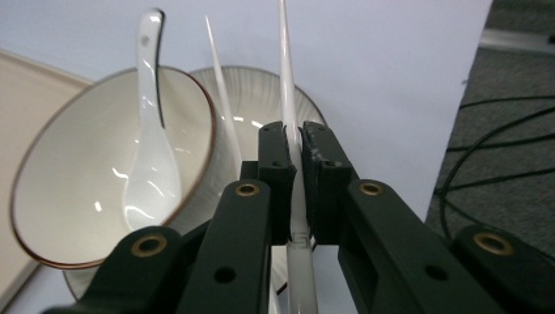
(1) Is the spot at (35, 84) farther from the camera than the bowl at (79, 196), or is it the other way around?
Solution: The spot at (35, 84).
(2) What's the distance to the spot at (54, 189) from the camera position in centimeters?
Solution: 16.0cm.
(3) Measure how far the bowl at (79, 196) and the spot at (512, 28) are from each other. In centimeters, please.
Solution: 147.5cm.
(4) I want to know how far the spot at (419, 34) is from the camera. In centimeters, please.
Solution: 23.4cm.
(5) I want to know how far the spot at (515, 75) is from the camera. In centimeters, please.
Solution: 100.6cm.
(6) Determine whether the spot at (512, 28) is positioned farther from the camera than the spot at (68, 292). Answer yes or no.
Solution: Yes.
